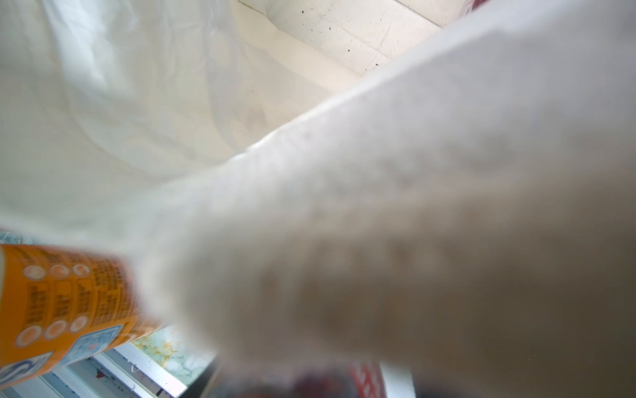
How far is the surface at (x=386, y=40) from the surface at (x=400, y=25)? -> Approximately 1.1 in.
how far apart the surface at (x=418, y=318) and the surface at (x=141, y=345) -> Approximately 10.1 in.
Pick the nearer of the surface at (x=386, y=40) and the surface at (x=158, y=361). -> The surface at (x=158, y=361).
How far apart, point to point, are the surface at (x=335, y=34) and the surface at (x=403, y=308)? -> Approximately 11.0 in.
